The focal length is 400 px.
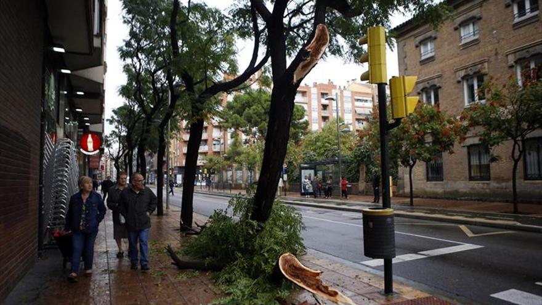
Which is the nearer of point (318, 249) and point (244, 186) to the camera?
point (318, 249)

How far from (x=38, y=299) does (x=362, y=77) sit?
5.54 meters

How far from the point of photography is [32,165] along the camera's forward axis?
712cm

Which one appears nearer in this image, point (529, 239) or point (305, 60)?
point (305, 60)

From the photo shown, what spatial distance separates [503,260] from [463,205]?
12300mm

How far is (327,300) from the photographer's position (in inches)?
207

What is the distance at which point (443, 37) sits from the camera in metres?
23.4

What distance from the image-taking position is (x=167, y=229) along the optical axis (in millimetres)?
12672

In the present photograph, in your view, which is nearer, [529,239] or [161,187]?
[529,239]

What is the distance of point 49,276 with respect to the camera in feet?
21.9

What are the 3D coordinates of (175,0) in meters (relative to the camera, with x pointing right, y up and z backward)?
(-2.85, 4.54, -11.91)

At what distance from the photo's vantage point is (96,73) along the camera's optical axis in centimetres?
1421

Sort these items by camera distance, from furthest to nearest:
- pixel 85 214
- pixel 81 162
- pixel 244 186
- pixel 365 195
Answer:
pixel 244 186 → pixel 365 195 → pixel 81 162 → pixel 85 214

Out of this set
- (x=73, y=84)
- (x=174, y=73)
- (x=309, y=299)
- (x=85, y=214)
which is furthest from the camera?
(x=73, y=84)

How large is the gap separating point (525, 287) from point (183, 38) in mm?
11241

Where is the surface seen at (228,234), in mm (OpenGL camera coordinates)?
(-716, -1370, -6656)

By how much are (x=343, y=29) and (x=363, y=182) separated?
2308cm

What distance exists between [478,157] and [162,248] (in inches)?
721

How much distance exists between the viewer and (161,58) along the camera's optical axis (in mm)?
17234

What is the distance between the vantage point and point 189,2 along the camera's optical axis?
1284 centimetres

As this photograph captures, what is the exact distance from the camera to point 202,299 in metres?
5.32

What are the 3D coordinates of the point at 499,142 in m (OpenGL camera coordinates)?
(8.64, 0.40, -15.03)

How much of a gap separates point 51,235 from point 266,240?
6332 millimetres
